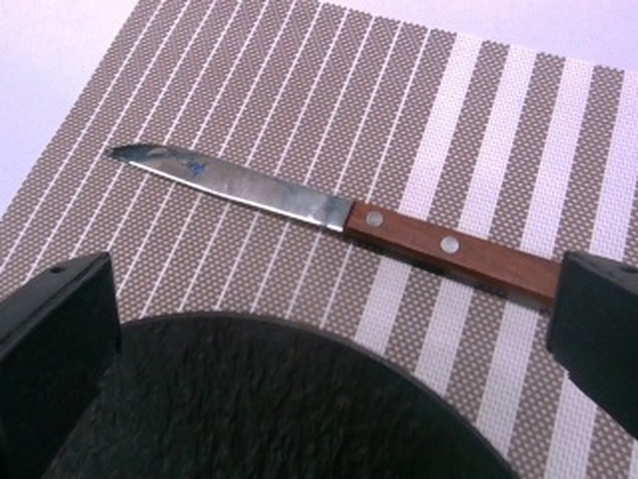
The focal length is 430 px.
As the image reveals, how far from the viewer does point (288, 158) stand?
6.90 inches

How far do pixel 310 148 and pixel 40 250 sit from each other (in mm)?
116

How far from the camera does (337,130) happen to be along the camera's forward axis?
0.179 meters

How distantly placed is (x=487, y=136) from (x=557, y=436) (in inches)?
4.27

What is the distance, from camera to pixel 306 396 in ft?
0.422

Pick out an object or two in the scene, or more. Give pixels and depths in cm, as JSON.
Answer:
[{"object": "wooden-handled knife", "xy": [337, 212], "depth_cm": 16.3}]

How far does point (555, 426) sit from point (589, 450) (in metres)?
0.011

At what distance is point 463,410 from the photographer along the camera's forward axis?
0.144 metres

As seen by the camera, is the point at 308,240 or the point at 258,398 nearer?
the point at 258,398

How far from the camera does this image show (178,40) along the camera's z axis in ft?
0.649

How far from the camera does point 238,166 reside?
6.86 inches

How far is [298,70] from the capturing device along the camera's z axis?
189 mm

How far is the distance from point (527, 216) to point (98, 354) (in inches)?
5.84

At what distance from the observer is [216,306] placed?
157 mm

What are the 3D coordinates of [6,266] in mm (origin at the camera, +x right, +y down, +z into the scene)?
(-124, 11, 164)

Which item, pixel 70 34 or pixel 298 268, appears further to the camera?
pixel 70 34

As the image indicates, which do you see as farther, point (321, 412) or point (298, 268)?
point (298, 268)

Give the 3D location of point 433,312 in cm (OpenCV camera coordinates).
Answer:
(4.0, 2.5, 15.4)
